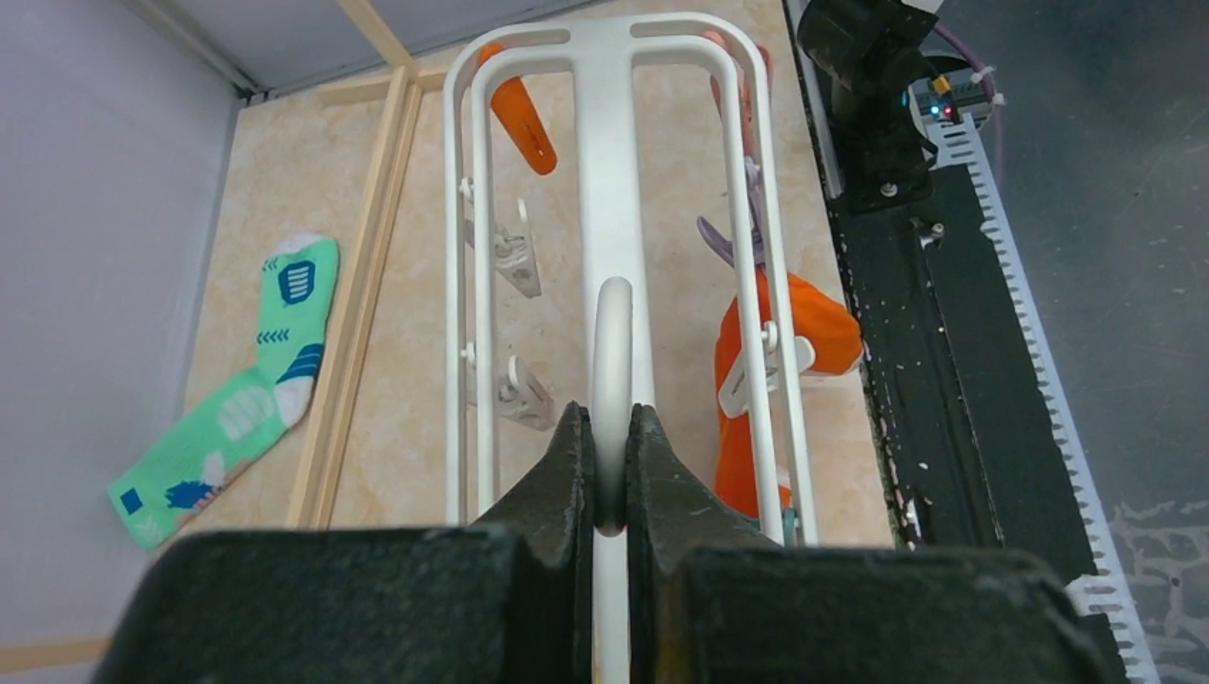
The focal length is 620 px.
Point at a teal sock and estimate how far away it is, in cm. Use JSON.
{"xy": [237, 423], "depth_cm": 62.0}
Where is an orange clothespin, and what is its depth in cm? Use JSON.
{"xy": [513, 107], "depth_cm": 28.4}
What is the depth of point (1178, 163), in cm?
47.3
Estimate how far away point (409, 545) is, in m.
0.034
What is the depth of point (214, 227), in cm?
78.0
